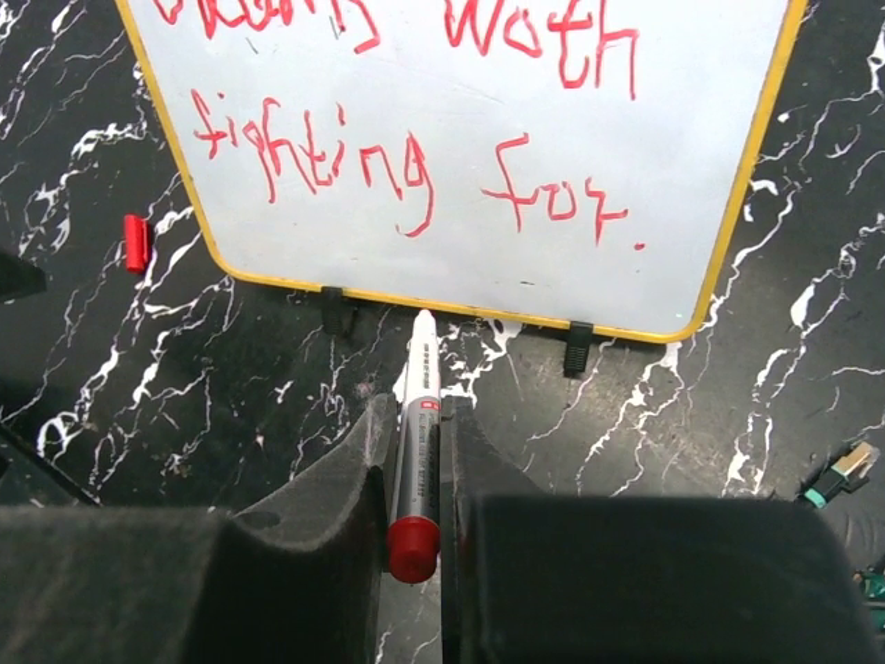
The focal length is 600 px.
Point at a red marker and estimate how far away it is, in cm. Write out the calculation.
Position in the image: (136, 231)
Opposite edges: (137, 216), (137, 273)
Span in pixels = 273 - 216 = 57 px
True span ~ 4.2 cm
Distance = focal length * true span / span in pixels = 600 * 4.2 / 57 = 44.2 cm
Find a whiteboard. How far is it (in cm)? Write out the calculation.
Position in the image: (474, 158)
Opposite edges: (181, 170), (750, 170)
Span in pixels = 750 - 181 = 569 px
True span ~ 29.7 cm
Distance = focal length * true span / span in pixels = 600 * 29.7 / 569 = 31.3 cm
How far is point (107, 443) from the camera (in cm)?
40.9
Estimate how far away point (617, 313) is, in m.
0.33
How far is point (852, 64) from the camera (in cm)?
37.2
